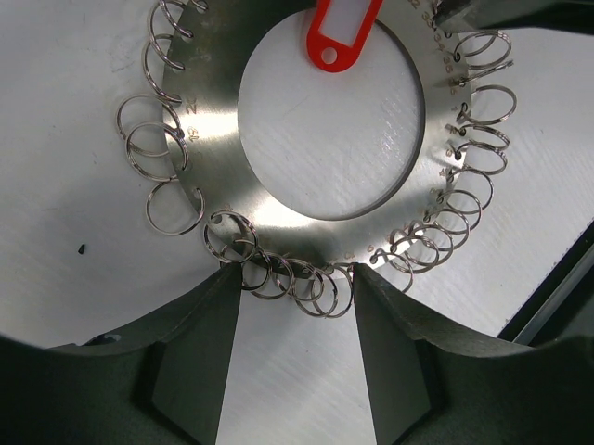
Question: Distance of pixel (33, 93) from the lens in cm?
Answer: 12.0 cm.

Question: How far would I have to move to get from pixel (556, 311) to pixel (155, 218) in a straight line in cm?
Answer: 23.3 cm.

Question: Give me the range from the camera to pixel (68, 94). (in cm)
Answer: 12.3 cm.

Question: distance from camera to pixel (155, 218) in cm?
Answer: 13.9 cm.

Question: Which is further into the scene, pixel (396, 256) or pixel (219, 239)?
Answer: Pixel (396, 256).

Question: Can you tell if pixel (556, 311) is more than 35 cm away from the camera?
Answer: No.

Question: Where along the depth axis is pixel (295, 265), counting from the camera in cm?
Answer: 15.9 cm.

Question: Measure how far pixel (33, 93) and pixel (219, 239) are from each other. (in cm)
Answer: 8.0 cm.

